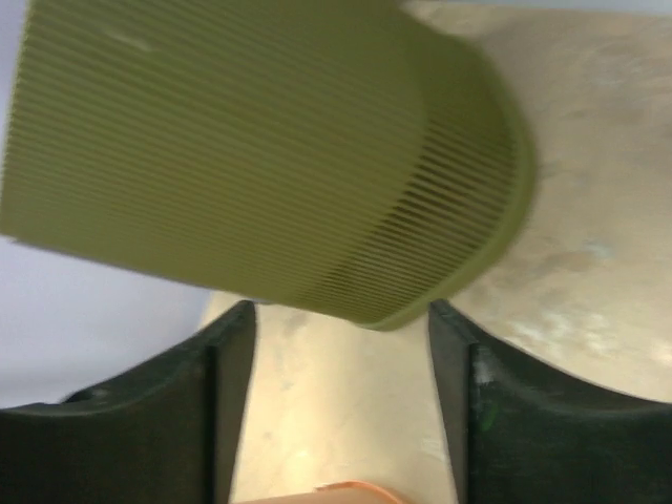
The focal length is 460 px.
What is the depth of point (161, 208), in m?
0.250
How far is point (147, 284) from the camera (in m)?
0.807
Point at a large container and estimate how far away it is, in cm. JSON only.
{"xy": [268, 151], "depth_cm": 23.7}
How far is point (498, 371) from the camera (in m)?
0.086
